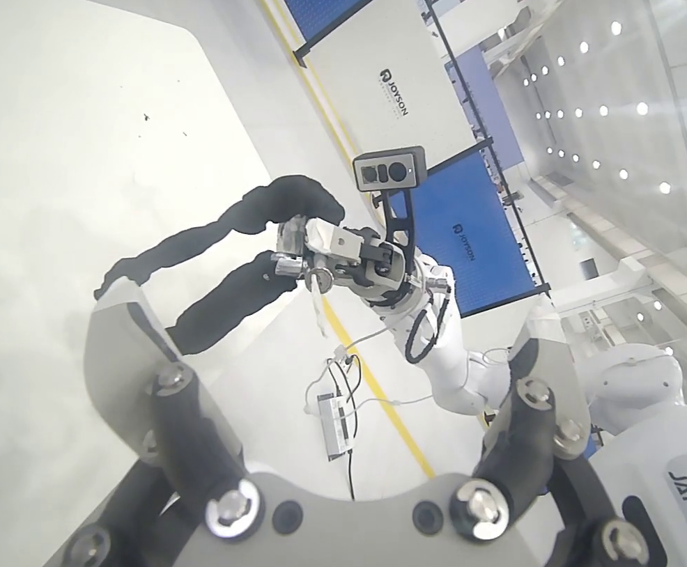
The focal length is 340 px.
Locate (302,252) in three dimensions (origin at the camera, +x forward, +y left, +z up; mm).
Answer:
(241, 29, 22)

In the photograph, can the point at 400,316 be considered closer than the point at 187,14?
Yes

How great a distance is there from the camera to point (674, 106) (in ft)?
13.209

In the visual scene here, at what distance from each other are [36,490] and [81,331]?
0.157 meters

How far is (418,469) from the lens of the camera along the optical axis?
2.166m

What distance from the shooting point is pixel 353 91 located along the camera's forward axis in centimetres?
292.9

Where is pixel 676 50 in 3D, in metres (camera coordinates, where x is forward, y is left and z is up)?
(3.686, -4.285, 3.028)

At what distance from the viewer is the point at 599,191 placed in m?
5.982

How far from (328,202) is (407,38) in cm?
309.2

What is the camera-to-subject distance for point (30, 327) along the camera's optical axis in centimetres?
33.0

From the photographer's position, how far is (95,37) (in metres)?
0.498

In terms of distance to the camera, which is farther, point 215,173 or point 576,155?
point 576,155

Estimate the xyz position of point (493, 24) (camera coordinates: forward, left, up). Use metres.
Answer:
(4.460, -2.117, 3.674)

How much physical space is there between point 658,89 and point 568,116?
2.130 m

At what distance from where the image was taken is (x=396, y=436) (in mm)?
2082

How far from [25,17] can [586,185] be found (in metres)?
7.808

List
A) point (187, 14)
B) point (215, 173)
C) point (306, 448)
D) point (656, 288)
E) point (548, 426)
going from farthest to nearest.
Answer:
point (656, 288) > point (187, 14) > point (306, 448) > point (215, 173) > point (548, 426)

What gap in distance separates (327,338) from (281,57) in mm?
2334

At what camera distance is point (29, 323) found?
331mm

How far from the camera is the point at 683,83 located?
378.1cm

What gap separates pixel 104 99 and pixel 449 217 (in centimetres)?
296.0

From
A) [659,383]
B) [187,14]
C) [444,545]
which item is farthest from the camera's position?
[187,14]

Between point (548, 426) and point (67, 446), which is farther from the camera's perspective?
point (67, 446)
